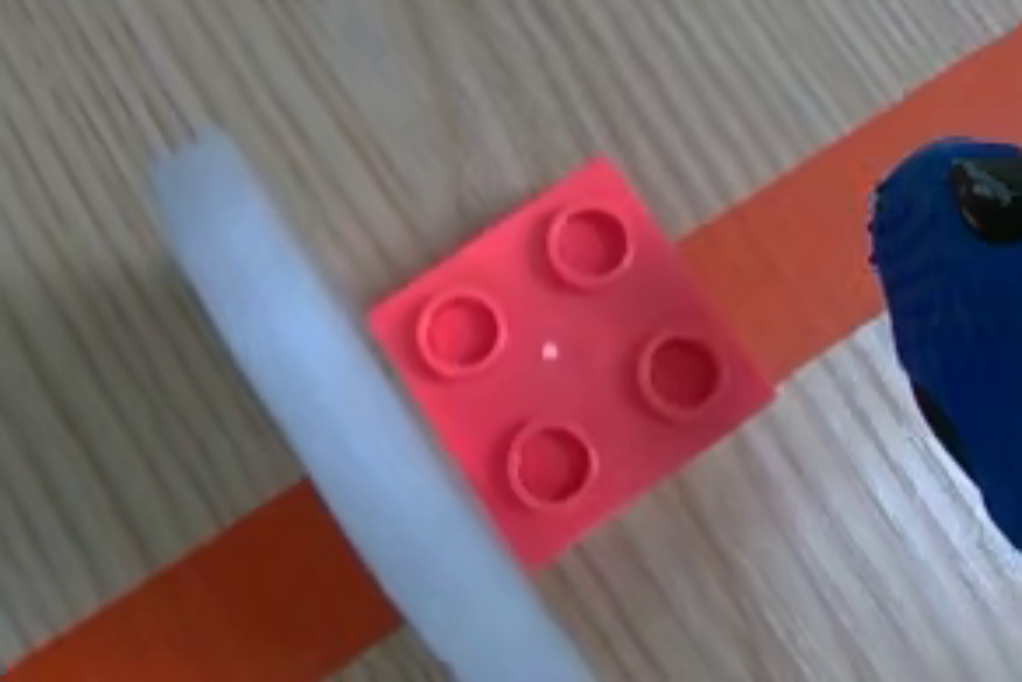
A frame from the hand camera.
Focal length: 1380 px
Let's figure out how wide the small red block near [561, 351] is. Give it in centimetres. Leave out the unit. 3.4
